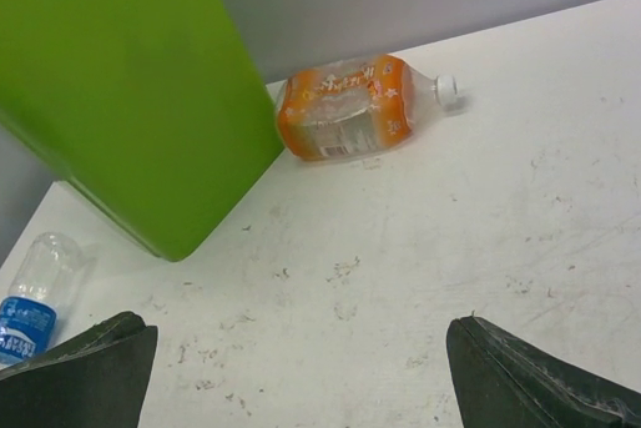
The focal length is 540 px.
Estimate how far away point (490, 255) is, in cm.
46.7
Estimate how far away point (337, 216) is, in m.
0.577
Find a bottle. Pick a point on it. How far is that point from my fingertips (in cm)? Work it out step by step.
Where the fingertips would meet: at (298, 324), depth ≈ 14.9 cm
Bottle: at (354, 105), depth ≈ 57.7 cm
Forward = object depth − fingertip depth = 57.7 − 14.9 = 42.8 cm
Right of the fingertips ≈ 5.2 cm
Down from the fingertips ≈ -18.0 cm
Straight-line distance = √(forward² + right² + down²) = √(42.8² + 5.2² + (-18.0)²) = 46.7 cm
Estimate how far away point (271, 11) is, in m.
0.722
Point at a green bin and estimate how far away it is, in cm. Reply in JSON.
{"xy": [90, 46], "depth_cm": 47.6}
